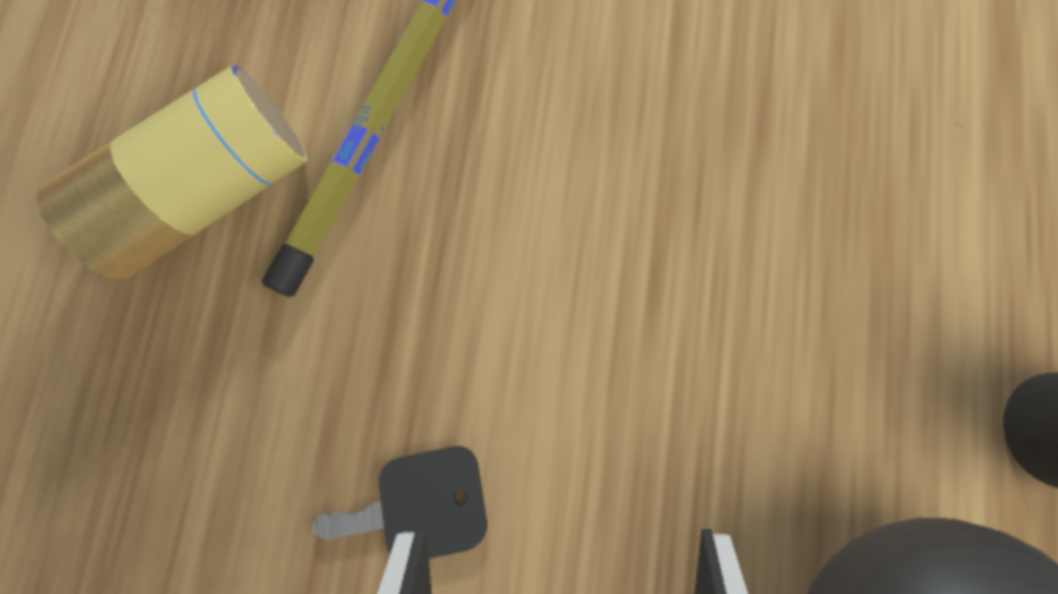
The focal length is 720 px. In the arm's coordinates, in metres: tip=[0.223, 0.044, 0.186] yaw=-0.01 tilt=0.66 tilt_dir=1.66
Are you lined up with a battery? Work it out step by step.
Battery: at (171, 175)
Going straight down, the gripper lands at: (590, 493)
Gap right in the picture ≈ -0.111 m
Gap up in the picture ≈ 0.081 m
Picture right, in the arm's axes = (cos(yaw), sin(yaw)) = (cos(-0.01), sin(-0.01)) = (1.000, -0.010)
Picture up, in the arm's axes = (-sin(yaw), cos(yaw)) = (0.010, 1.000)
Move = gap right × picture right + gap up × picture up = -0.111 × (1.000, -0.010) + 0.081 × (0.010, 1.000) = (-0.110, 0.082) m
Target = tip + move = (0.223, 0.044) + (-0.110, 0.082) = (0.113, 0.126) m
Length of the move = √((-0.110)² + 0.082²) = 0.137 m
Lined up (within 0.02 m)? 0.137 ≥ 0.02, so no
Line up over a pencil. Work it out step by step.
Pencil: at (372, 118)
Going straight down, the gripper lands at: (590, 493)
Gap right in the picture ≈ -0.066 m
Gap up in the picture ≈ 0.105 m
Picture right, in the arm's axes = (cos(yaw), sin(yaw)) = (cos(-0.01), sin(-0.01)) = (1.000, -0.010)
Picture up, in the arm's axes = (-sin(yaw), cos(yaw)) = (0.010, 1.000)
Move = gap right × picture right + gap up × picture up = -0.066 × (1.000, -0.010) + 0.105 × (0.010, 1.000) = (-0.065, 0.106) m
Target = tip + move = (0.223, 0.044) + (-0.065, 0.106) = (0.158, 0.150) m
Length of the move = √((-0.065)² + 0.106²) = 0.124 m
Lined up to begin with (within 0.02 m)? 0.124 ≥ 0.02, so no
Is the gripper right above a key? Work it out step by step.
Key: at (421, 504)
Going straight down, the gripper lands at: (590, 493)
Gap right in the picture ≈ -0.045 m
Gap up in the picture ≈ -0.002 m
Picture right, in the arm's axes = (cos(yaw), sin(yaw)) = (cos(-0.01), sin(-0.01)) = (1.000, -0.010)
Picture up, in the arm's axes = (-sin(yaw), cos(yaw)) = (0.010, 1.000)
Move = gap right × picture right + gap up × picture up = -0.045 × (1.000, -0.010) + (-0.002) × (0.010, 1.000) = (-0.045, -0.002) m
Target = tip + move = (0.223, 0.044) + (-0.045, -0.002) = (0.178, 0.042) m
Length of the move = √((-0.045)² + (-0.002)²) = 0.045 m
Lined up (within 0.02 m)? 0.045 ≥ 0.02, so no
